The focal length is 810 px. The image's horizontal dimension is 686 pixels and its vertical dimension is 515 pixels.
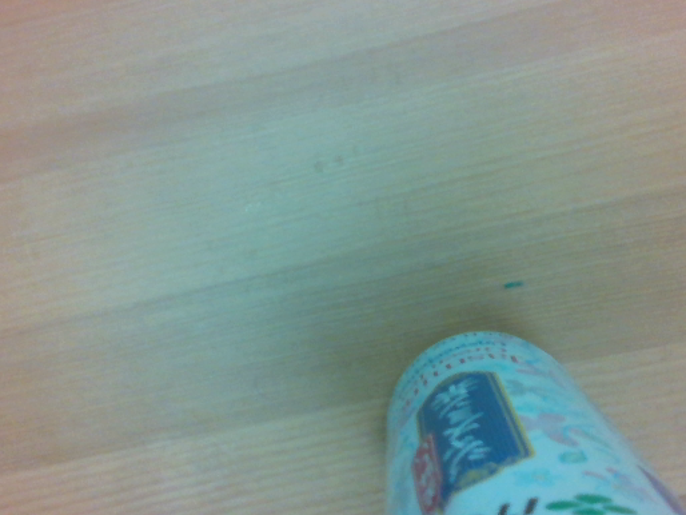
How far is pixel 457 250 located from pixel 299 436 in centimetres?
7.0

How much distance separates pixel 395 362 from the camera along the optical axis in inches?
9.03

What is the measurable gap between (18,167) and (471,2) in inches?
5.36

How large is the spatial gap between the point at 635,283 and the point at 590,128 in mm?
45

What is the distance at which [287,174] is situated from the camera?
0.229 m

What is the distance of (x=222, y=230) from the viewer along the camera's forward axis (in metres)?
0.231

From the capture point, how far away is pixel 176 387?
234mm

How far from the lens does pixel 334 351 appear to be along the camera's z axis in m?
0.231

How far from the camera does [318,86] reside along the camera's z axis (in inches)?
8.93

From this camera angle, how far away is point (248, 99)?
0.228 metres

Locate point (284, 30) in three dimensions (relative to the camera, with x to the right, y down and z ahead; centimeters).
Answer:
(-1.6, -6.4, 22.6)

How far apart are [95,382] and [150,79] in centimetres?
8.8

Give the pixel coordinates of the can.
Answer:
[523, 462]

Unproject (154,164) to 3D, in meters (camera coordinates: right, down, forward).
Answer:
(-0.054, -0.026, 0.231)

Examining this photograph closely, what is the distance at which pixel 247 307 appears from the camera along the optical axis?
0.761ft
